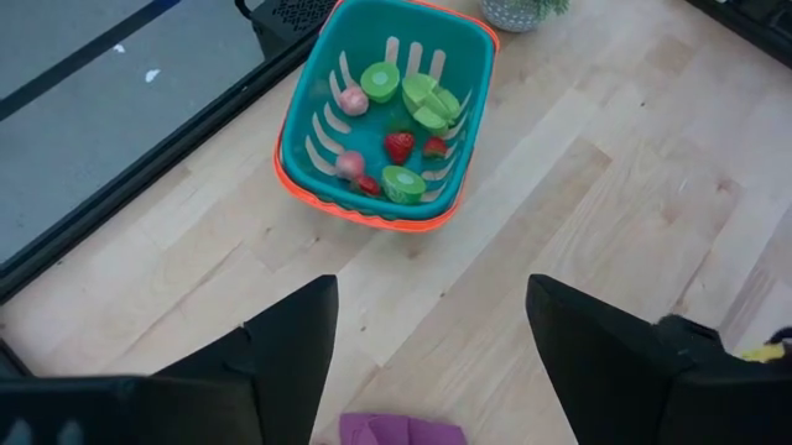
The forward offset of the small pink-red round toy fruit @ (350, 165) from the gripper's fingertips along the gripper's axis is 30.8 centimeters.
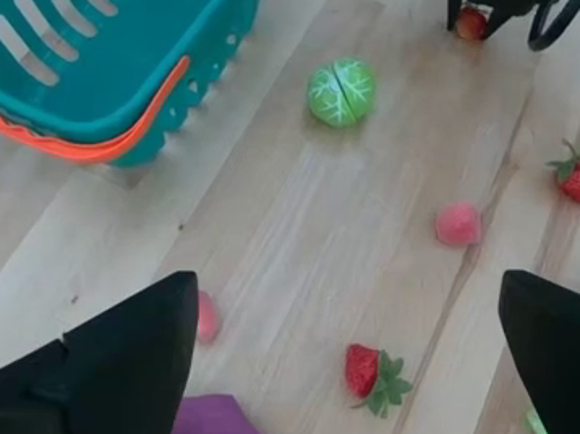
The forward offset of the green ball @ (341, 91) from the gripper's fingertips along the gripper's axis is 28.5 centimeters.
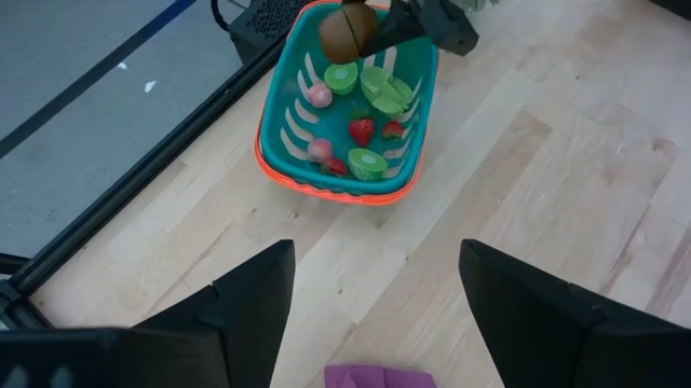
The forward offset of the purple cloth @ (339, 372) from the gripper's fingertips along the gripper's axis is 17.4 centimeters.
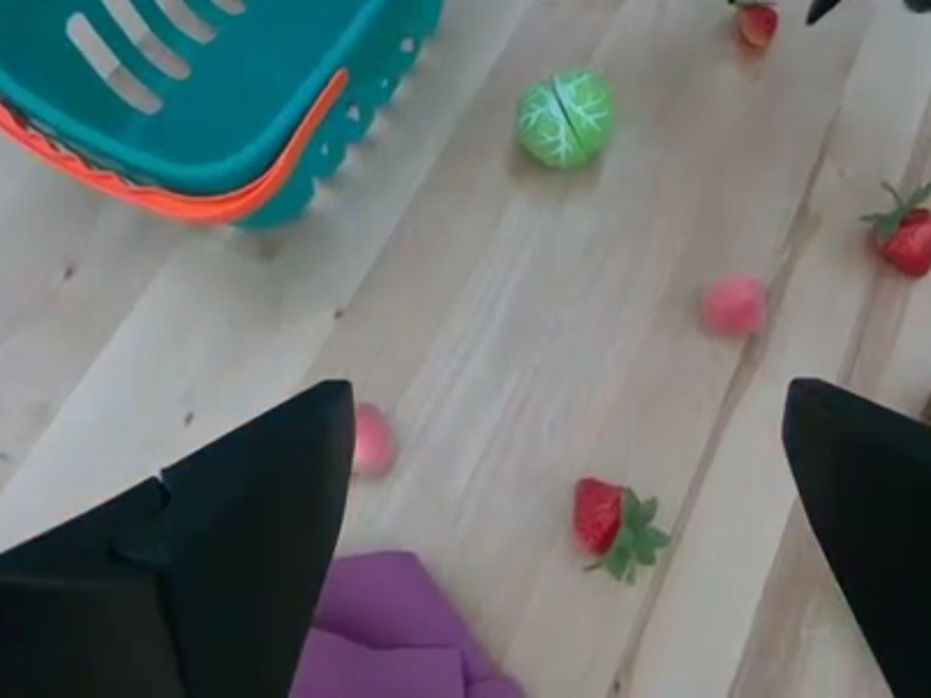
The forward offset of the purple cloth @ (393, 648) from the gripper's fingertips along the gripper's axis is 13.8 centimeters.
